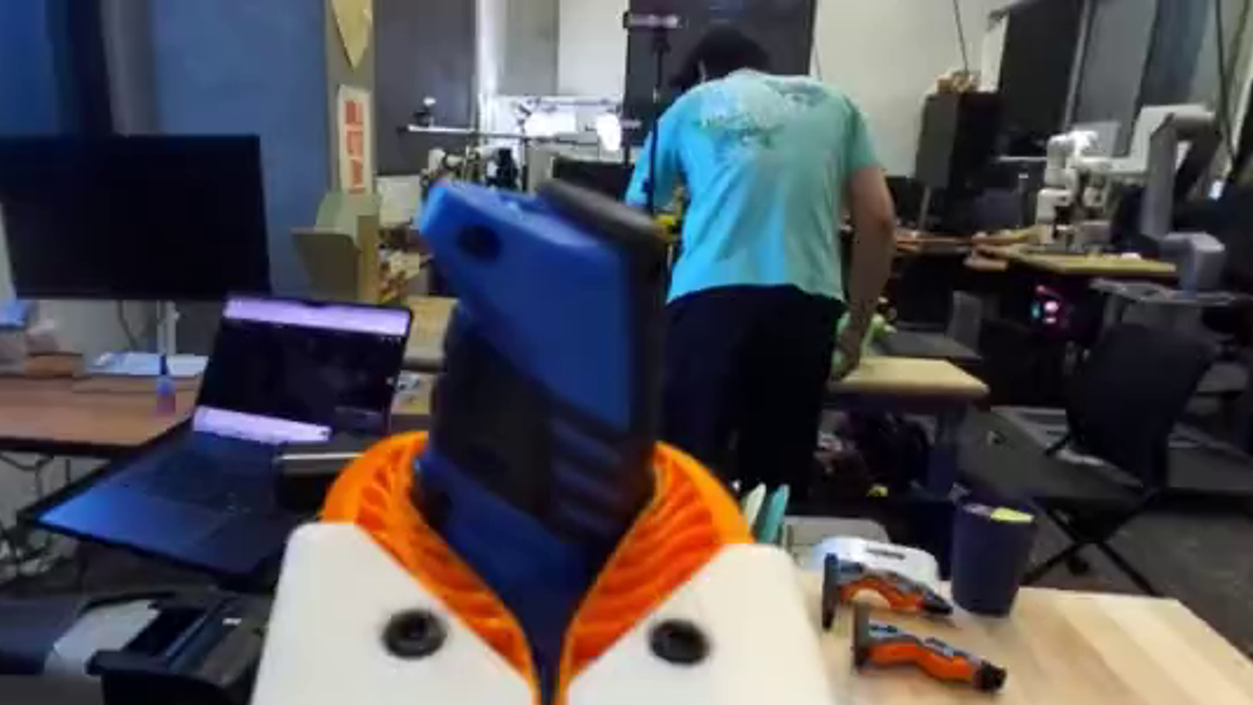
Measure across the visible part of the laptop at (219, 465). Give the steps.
Real size ≈ 38.0 cm
Opposite edges: (144, 552), (360, 306)
Apparent size = √((360 - 144)² + (552 - 306)²) = 327 px
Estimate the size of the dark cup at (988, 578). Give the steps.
Real size ≈ 9.1 cm
Opposite edges: (984, 615), (995, 522)
Apparent size = √((995 - 984)² + (615 - 522)²) = 94 px
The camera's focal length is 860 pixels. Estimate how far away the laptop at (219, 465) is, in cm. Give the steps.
Distance = focal length × real size / apparent size = 860 × 38.0 / 327 = 99.9 cm
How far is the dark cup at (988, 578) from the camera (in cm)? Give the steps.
Distance = focal length × real size / apparent size = 860 × 9.1 / 94 = 83.3 cm
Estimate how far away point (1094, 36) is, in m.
5.171
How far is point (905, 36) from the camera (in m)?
5.437
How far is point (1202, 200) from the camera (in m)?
4.105
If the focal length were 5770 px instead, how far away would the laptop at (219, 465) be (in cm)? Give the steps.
Distance = focal length × real size / apparent size = 5770 × 38.0 / 327 = 670.5 cm
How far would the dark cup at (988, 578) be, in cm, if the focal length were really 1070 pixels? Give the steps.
Distance = focal length × real size / apparent size = 1070 × 9.1 / 94 = 103.6 cm
